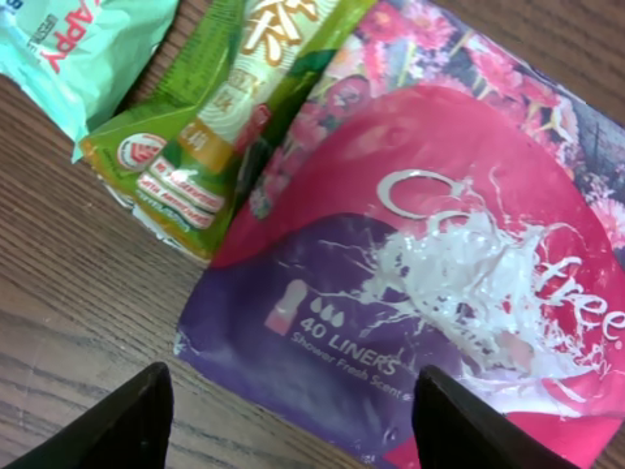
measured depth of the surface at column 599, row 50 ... 169 mm
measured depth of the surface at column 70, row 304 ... 166 mm
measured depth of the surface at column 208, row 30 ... 147 mm
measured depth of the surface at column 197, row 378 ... 173 mm
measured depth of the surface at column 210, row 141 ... 111 mm
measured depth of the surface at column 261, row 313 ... 114 mm
